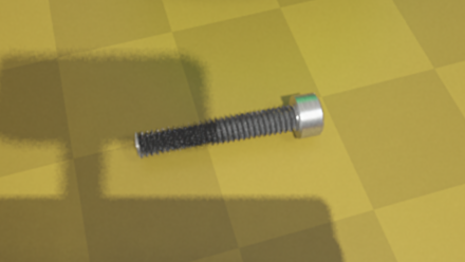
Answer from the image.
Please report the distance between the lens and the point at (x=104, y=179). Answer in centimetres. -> About 19.8 centimetres from the camera.
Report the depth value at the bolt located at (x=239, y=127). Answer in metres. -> Looks like 0.196 metres.
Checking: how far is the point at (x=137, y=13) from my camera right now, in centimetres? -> 24.3 centimetres, roughly.
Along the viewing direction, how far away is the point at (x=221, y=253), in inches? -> 7.2 inches, roughly.
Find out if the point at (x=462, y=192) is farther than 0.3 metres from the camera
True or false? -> false
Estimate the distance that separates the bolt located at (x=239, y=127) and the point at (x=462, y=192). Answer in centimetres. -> Around 9.5 centimetres.
